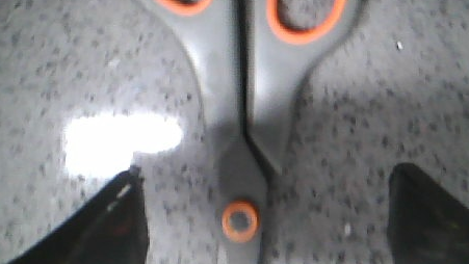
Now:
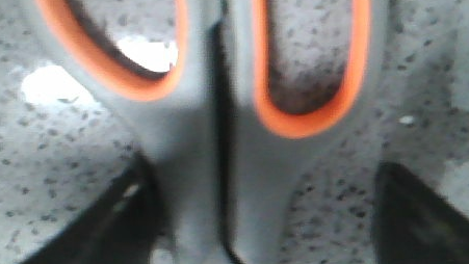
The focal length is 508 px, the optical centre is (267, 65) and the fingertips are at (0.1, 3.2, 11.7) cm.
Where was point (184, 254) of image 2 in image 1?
[213, 140]
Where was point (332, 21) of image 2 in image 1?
out of view
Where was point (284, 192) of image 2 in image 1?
[289, 89]
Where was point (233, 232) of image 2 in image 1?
[251, 123]
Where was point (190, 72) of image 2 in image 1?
out of view
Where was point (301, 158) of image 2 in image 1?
[302, 62]
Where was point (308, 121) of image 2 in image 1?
[307, 33]
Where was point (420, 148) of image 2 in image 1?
[397, 65]
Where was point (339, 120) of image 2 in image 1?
[330, 30]
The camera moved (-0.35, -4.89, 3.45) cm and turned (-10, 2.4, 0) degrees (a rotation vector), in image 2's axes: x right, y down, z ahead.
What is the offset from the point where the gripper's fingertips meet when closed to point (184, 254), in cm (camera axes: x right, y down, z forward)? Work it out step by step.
Same point in image 1: (213, 140)
Lens distortion: small
Without the rotation = (213, 140) rotated by (10, -2.4, 0) degrees = (192, 51)
Disparity in y = 51 - 254 = -203 px
Pixels from centre = 51 - 65 = -14 px
Depth = (focal length × move down - pixels from centre × move ahead) / disparity = (508 × (-4.89) - (-14) × 3.45) / (-203) = (-2484.12 - (-48.3)) / (-203) = -2435.82 / (-203) = 12.0 cm
Right of the camera = (x - centre x) × depth / focal length = (184 - 267) × 12.0 / 508 = -2.0 cm
Down from the camera = (y - centre y) × depth / focal length = (254 - 65) × 12.0 / 508 = 4.5 cm
Offset = (right, down, depth) - fingertips = (-2.0, 4.5, 12.0) - (0.1, 3.2, 11.7) = (-2.1, 1.3, 0.3) cm
Is that point where the fingertips would close? maybe
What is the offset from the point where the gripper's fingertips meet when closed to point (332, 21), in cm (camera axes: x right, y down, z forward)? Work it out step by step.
Same point in image 1: out of view, so can't triangulate
Depth by eye ≈ 11.9 cm
Right of the camera = (x - centre x) × depth / focal length = (332 - 267) × 11.9 / 508 = 1.5 cm
Down from the camera = (y - centre y) × depth / focal length = (21 - 65) × 11.9 / 508 = -1.0 cm
Offset = (right, down, depth) - fingertips = (1.5, -1.0, 11.9) - (0.1, 3.2, 11.7) = (1.4, -4.2, 0.2) cm
Is that point where the fingertips would close? no
